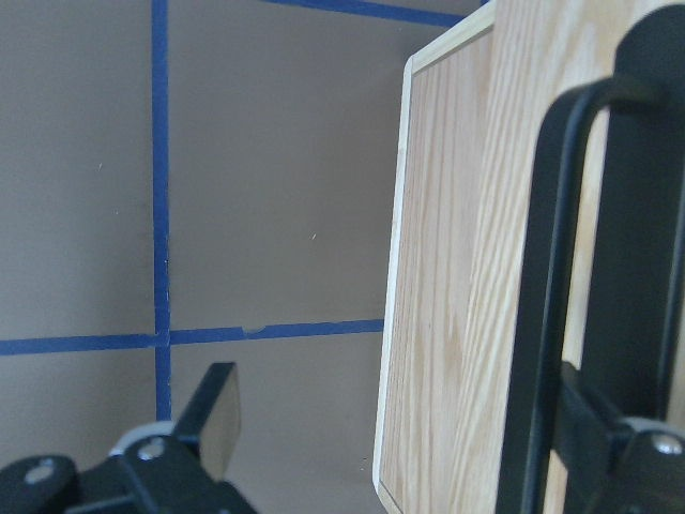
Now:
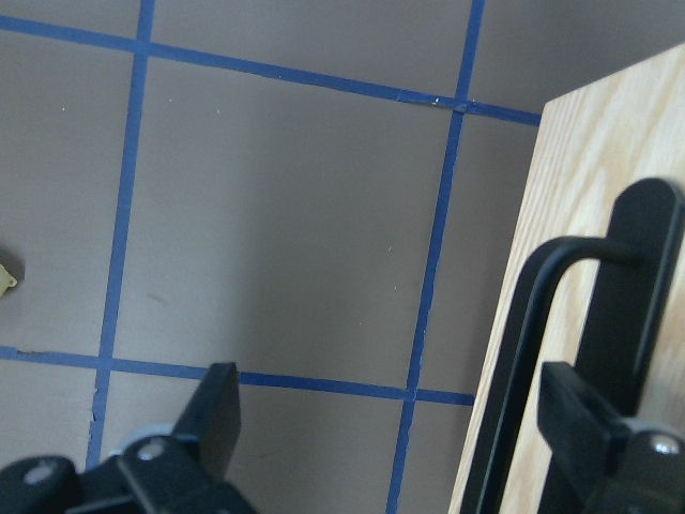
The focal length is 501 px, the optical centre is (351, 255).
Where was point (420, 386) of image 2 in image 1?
[173, 325]
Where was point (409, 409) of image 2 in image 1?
[165, 355]
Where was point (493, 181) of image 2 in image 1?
[221, 71]
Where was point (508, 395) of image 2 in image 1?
moved
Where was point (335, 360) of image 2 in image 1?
[55, 311]
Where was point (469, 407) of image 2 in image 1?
[239, 341]
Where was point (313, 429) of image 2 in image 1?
[43, 399]
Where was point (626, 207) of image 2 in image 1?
moved
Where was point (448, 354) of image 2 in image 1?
[203, 284]
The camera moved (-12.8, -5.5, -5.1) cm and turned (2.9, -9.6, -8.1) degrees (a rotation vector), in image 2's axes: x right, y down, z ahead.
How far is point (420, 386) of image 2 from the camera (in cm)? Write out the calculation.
Match in image 1: (173, 325)
Lens distortion: small
With the camera's turn undone = (173, 325) rotated by (-2.9, 9.6, 8.1) degrees = (253, 328)
Disparity in x = 253 − 420 = -167 px
Pixels from centre = 253 − 351 = -98 px
Depth = (focal length × move right − pixels from centre × move ahead) / disparity = (501 × (-12.8) − (-98) × (-5.1)) / (-167) = (-6412.8 − 499.8) / (-167) = -6912.6 / (-167) = 41.4 cm
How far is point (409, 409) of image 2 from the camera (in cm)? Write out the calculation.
Match in image 1: (165, 355)
Lens distortion: small
With the camera's turn undone = (165, 355) rotated by (-2.9, 9.6, 8.1) degrees = (241, 356)
Disparity in x = 241 − 409 = -168 px
Pixels from centre = 241 − 351 = -110 px
Depth = (focal length × move right − pixels from centre × move ahead) / disparity = (501 × (-12.8) − (-110) × (-5.1)) / (-168) = (-6412.8 − 561) / (-168) = -6973.8 / (-168) = 41.5 cm
